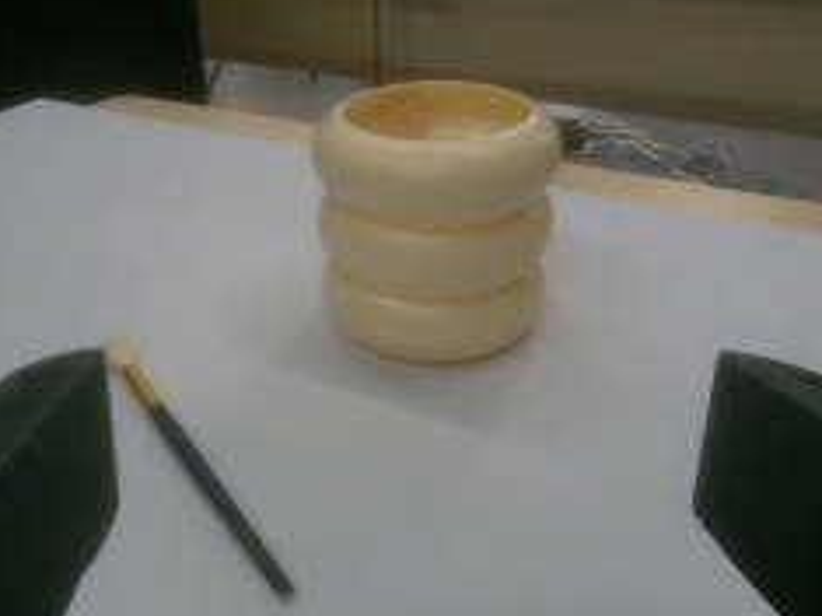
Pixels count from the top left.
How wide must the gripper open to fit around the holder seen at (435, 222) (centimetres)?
~9.5 cm.
